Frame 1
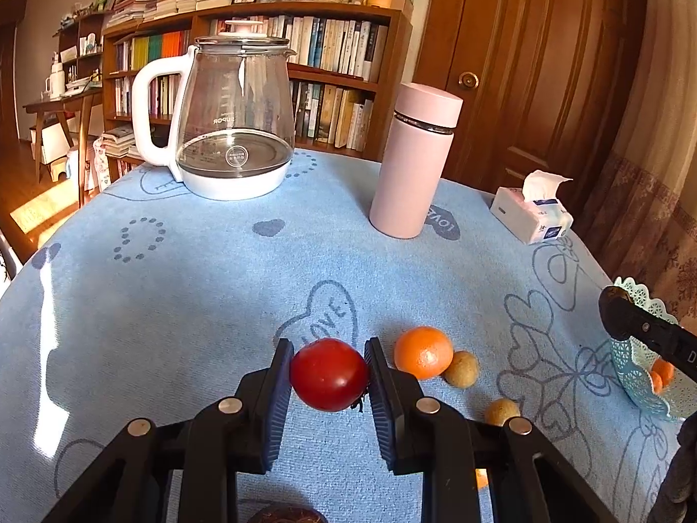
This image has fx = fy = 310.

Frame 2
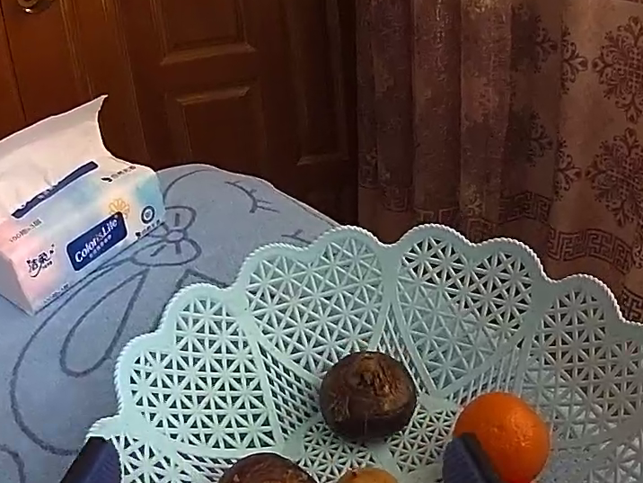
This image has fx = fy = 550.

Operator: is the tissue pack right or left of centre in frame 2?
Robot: left
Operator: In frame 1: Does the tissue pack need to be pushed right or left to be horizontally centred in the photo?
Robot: left
